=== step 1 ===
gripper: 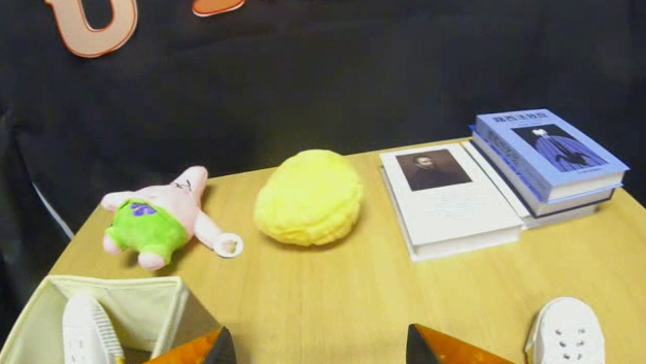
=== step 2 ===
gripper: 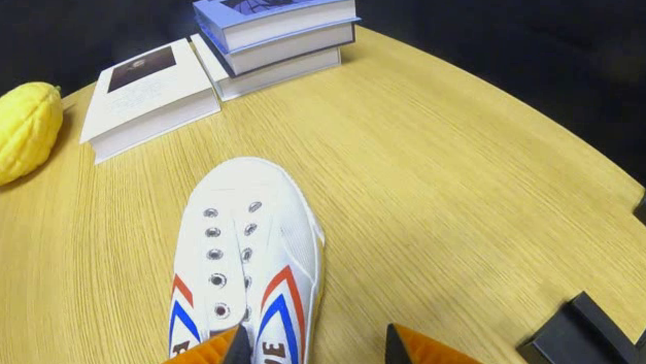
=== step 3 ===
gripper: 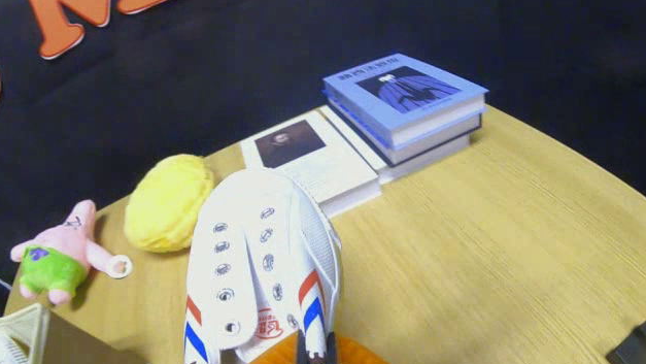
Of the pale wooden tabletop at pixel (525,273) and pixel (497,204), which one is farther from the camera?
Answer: Pixel (497,204).
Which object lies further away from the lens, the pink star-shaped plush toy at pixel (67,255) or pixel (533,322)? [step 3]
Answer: The pink star-shaped plush toy at pixel (67,255).
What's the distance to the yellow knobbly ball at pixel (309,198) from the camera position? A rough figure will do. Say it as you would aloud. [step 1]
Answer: Four hundred twenty-four millimetres.
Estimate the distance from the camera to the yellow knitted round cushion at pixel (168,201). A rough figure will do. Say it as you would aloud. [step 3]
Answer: Four hundred ten millimetres.
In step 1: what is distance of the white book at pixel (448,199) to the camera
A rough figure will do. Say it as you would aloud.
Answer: Four hundred sixty-one millimetres.
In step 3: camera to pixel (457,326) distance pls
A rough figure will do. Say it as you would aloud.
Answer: Two hundred seventy millimetres.
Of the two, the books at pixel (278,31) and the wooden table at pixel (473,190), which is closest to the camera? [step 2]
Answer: The wooden table.
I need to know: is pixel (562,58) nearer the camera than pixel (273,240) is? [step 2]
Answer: No.
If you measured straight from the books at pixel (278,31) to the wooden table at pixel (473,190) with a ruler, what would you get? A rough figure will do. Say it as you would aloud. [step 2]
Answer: Two hundred fifty-nine millimetres.
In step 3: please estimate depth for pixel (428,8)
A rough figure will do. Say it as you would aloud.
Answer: Seven hundred fourteen millimetres.
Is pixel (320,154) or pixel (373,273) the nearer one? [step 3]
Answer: Pixel (373,273).
